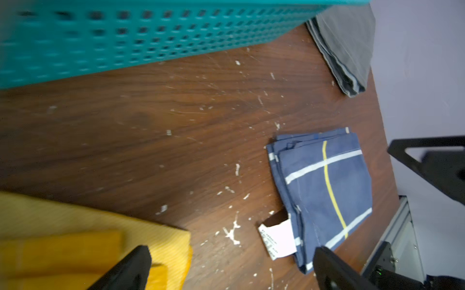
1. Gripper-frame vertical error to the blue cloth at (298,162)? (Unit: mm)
27 down
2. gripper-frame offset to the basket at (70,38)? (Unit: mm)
82 left, then 98 up, then 35 forward
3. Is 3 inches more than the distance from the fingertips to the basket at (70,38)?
no
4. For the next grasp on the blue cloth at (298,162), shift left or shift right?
right
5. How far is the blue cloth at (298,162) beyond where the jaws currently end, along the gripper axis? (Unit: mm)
129
